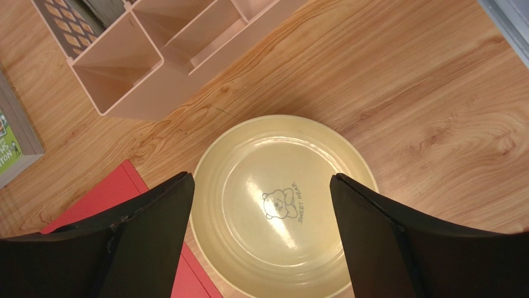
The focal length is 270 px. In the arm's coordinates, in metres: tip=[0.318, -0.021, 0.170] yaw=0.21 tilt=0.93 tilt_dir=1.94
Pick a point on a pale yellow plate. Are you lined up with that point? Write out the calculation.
Pale yellow plate: pixel (263, 219)
Going straight down, the gripper lands at: (290, 167)
Gap right in the picture ≈ -0.031 m
Gap up in the picture ≈ -0.059 m
Picture right, in the arm's axes = (cos(yaw), sin(yaw)) = (cos(0.21), sin(0.21)) = (0.978, 0.208)
Picture up, in the arm's axes = (-sin(yaw), cos(yaw)) = (-0.208, 0.978)
Move = gap right · picture right + gap up · picture up = -0.031 · (0.978, 0.208) + (-0.059) · (-0.208, 0.978) = (-0.018, -0.064) m
Goal = tip + move = (0.318, -0.021) + (-0.018, -0.064) = (0.300, -0.085) m
Length of the move = √((-0.018)² + (-0.064)²) = 0.066 m
Lined up (within 0.02 m)? 0.066 ≥ 0.02, so no
